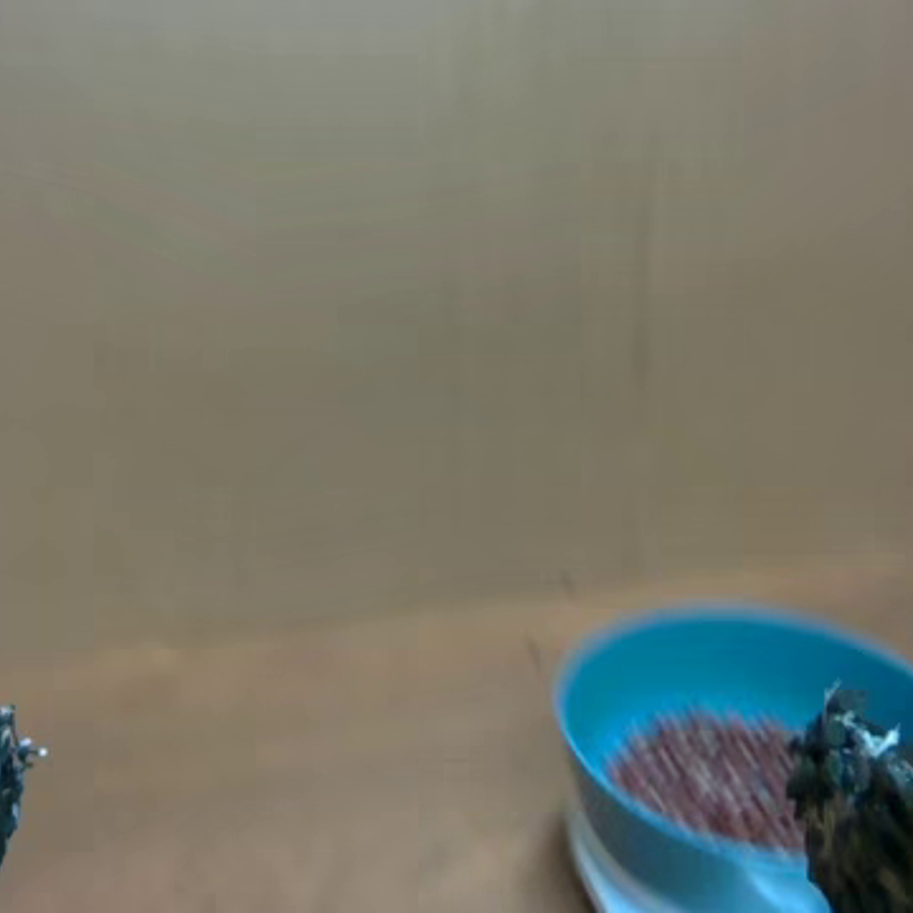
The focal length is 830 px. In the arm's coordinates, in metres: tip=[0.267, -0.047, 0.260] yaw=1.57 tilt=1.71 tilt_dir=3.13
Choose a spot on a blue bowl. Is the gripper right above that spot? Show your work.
Blue bowl: at (726, 658)
Where the gripper would land: below the picture
Gap right in the picture ~ 0.155 m
Gap up in the picture ~ 0.297 m
Picture right, in the arm's axes = (cos(yaw), sin(yaw)) = (cos(1.57), sin(1.57)) = (0.001, 1.000)
Picture up, in the arm's axes = (-sin(yaw), cos(yaw)) = (-1.000, 0.001)
Move = gap right * picture right + gap up * picture up = 0.155 * (0.001, 1.000) + 0.297 * (-1.000, 0.001) = (-0.297, 0.155) m
Target = tip + move = (0.267, -0.047) + (-0.297, 0.155) = (-0.030, 0.108) m
Distance to move = sqrt((-0.297)**2 + 0.155**2) = 0.335 m
Lined up (within 0.02 m)? 0.335 >= 0.02, so no
